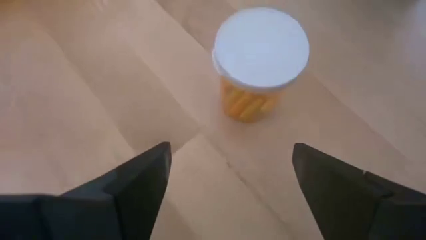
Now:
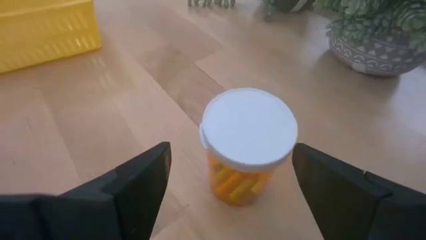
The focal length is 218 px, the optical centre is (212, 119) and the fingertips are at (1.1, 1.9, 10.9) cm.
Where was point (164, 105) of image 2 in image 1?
[172, 30]
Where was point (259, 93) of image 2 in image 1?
[273, 14]
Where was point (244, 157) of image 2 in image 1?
[254, 80]
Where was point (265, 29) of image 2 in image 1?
out of view
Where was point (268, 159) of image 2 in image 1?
[278, 81]
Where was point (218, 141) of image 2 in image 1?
[230, 65]
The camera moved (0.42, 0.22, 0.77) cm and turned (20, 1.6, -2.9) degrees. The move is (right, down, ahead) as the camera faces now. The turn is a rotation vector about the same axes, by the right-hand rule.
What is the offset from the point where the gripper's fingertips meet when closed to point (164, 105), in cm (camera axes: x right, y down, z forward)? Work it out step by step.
Same point in image 1: (172, 30)
Lens distortion: small
With the camera's turn undone = (172, 30) rotated by (-20, -1.6, 2.9) degrees = (171, 108)
Shift in x = 171 - 164 = 7 px, too small to triangulate
Depth ~ 20.0 cm
Right of the camera = (x - centre x) * depth / focal length = (164 - 212) * 20.0 / 218 = -4.4 cm
Down from the camera = (y - centre y) * depth / focal length = (105 - 119) * 20.0 / 218 = -1.3 cm
From the fingertips = (right, down, depth) - fingertips = (-4.4, -1.3, 20.0) - (1.1, 1.9, 10.9) = (-5.5, -3.2, 9.1) cm
If I closed now, would that point be between the fingertips? no
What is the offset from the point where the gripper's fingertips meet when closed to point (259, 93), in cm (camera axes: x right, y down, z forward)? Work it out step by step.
Same point in image 1: (273, 14)
Lens distortion: small
With the camera's turn undone = (273, 14) rotated by (-20, -1.6, 2.9) degrees = (264, 100)
Shift in y = 100 - 93 = 7 px, too small to triangulate
Depth ~ 11.3 cm
Right of the camera = (x - centre x) * depth / focal length = (259 - 212) * 11.3 / 218 = 2.4 cm
Down from the camera = (y - centre y) * depth / focal length = (93 - 119) * 11.3 / 218 = -1.3 cm
From the fingertips = (right, down, depth) - fingertips = (2.4, -1.3, 11.3) - (1.1, 1.9, 10.9) = (1.3, -3.2, 0.4) cm
If I closed now, would that point be between the fingertips? no
